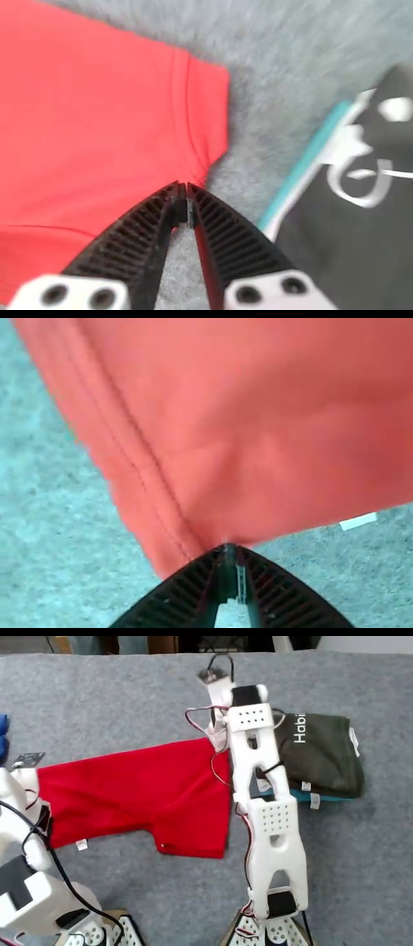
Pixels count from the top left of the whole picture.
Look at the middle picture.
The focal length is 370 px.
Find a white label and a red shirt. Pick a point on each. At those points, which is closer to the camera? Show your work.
White label: pixel (358, 521), depth: about 15.2 cm
Red shirt: pixel (309, 411), depth: about 12.4 cm
Compare the depths: 12.4 < 15.2
Answer: red shirt
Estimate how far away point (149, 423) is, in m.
0.122
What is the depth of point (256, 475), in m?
0.135
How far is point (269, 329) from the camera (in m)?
0.111
